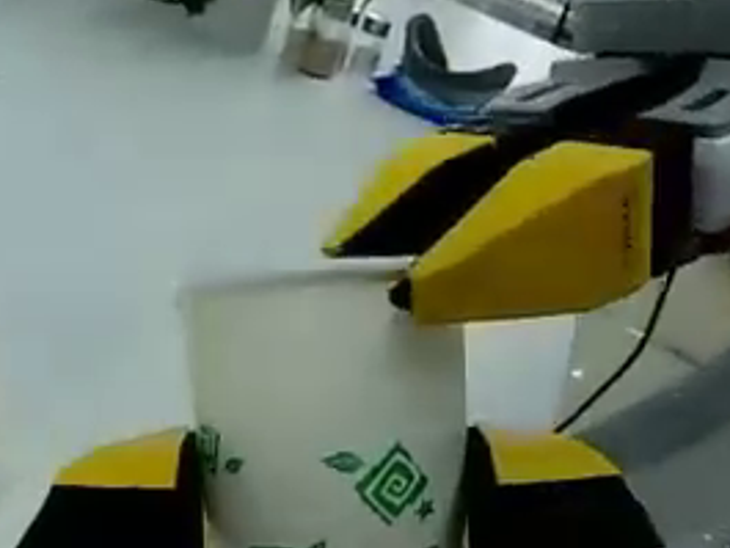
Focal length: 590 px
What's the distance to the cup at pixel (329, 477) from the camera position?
Approx. 0.10 m.
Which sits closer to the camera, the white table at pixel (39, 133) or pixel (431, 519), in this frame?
Pixel (431, 519).
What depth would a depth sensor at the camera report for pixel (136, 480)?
Approx. 0.09 m.
